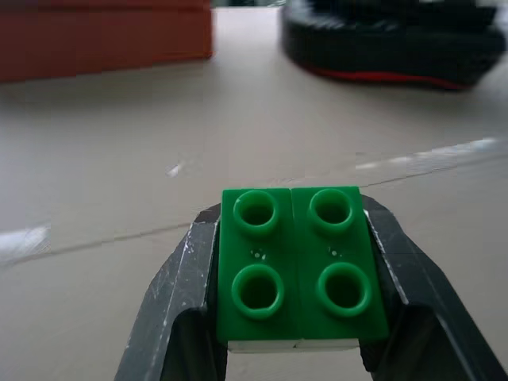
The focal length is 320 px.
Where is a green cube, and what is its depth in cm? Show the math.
Position in the image: (301, 262)
Opposite edges: (219, 263), (375, 263)
Span in pixels = 375 - 219 = 156 px
Actual span ≈ 3.3 cm
Depth = focal length * actual span / span in pixels = 320 * 3.3 / 156 = 6.8 cm
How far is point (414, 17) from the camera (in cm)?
29.5
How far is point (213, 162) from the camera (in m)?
0.236
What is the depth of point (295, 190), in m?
0.075
